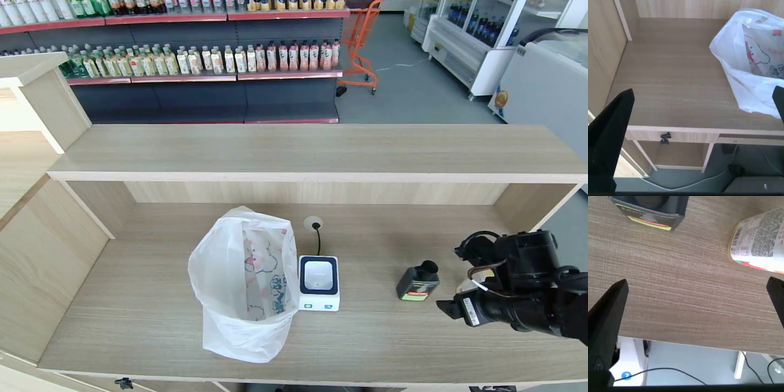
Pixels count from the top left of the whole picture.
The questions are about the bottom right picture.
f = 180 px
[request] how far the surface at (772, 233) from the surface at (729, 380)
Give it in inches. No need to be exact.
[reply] roughly 48 inches
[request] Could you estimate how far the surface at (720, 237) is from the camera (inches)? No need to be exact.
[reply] roughly 10 inches
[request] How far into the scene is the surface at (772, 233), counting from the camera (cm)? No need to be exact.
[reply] roughly 16 centimeters
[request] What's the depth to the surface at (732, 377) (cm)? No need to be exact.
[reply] roughly 119 centimeters
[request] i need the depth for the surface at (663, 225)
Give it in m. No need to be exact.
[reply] roughly 0.20 meters
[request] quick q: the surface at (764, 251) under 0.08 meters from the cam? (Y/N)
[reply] N
